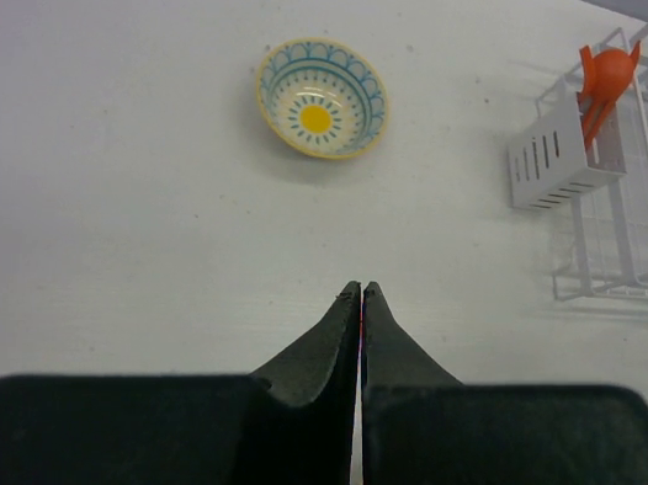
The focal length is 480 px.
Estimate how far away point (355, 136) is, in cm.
47.3
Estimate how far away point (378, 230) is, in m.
0.471
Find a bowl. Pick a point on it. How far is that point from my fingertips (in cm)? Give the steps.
Where the fingertips would meet: at (358, 317), depth ≈ 14.8 cm
Bowl: at (320, 95), depth ≈ 48.2 cm
Ahead = object depth - fingertip depth = 48.2 - 14.8 = 33.4 cm
Right of the fingertips ≈ -5.6 cm
Down from the fingertips ≈ -16.7 cm
Total distance = √(ahead² + right² + down²) = √(33.4² + (-5.6)² + (-16.7)²) = 37.8 cm
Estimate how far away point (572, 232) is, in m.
0.555
